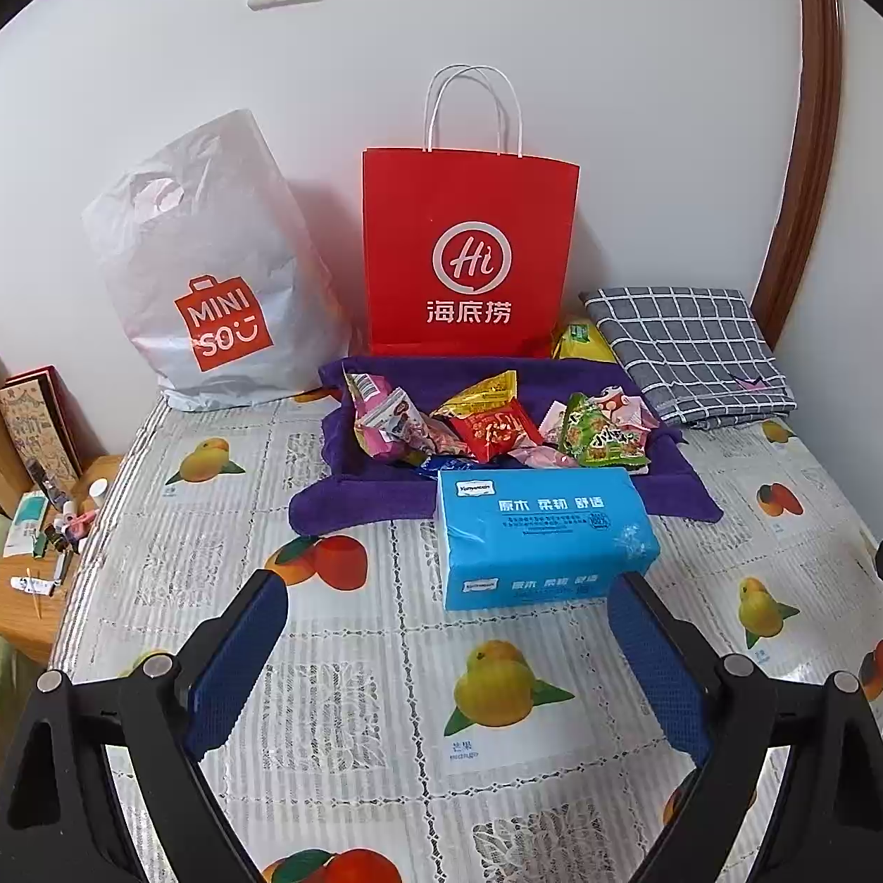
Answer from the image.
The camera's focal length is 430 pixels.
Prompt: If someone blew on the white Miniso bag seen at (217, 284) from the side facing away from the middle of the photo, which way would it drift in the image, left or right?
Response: Right

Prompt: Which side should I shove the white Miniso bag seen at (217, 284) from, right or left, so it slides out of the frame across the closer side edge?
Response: Right

